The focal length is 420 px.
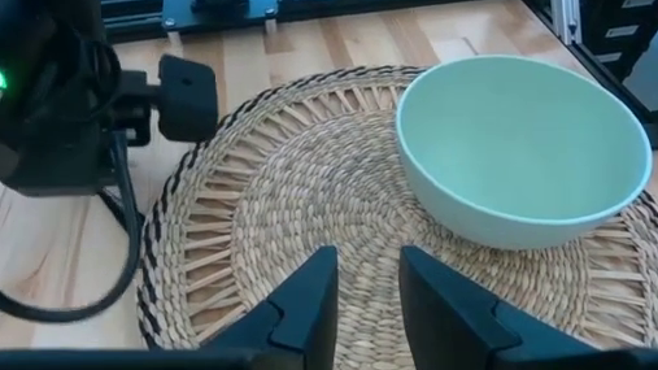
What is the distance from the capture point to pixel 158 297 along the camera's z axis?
27.5 cm

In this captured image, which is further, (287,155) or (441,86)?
(287,155)

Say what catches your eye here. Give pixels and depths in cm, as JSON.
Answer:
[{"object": "round woven mat", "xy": [303, 217], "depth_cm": 31.3}]

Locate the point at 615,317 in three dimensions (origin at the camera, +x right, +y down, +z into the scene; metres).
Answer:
(0.181, 0.083, 0.259)

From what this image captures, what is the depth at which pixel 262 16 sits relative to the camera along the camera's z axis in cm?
46.2

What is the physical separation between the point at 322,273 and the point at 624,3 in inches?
25.72

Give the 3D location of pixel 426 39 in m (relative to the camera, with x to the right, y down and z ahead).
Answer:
(0.107, -0.160, 0.465)

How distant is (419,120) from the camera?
304 mm

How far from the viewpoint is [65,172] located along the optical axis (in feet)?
0.756

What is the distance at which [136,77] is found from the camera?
26.8 cm

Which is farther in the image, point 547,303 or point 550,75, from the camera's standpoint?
point 550,75

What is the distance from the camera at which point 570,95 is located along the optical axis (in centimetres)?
29.3

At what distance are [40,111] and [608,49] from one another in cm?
68.8

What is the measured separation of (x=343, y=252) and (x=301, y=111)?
0.500ft

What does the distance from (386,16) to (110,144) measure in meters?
0.359

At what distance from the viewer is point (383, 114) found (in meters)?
0.384

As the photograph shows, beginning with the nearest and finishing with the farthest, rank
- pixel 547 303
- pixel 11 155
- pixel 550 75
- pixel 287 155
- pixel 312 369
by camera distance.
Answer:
pixel 312 369 < pixel 11 155 < pixel 547 303 < pixel 550 75 < pixel 287 155

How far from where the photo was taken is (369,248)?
0.296m
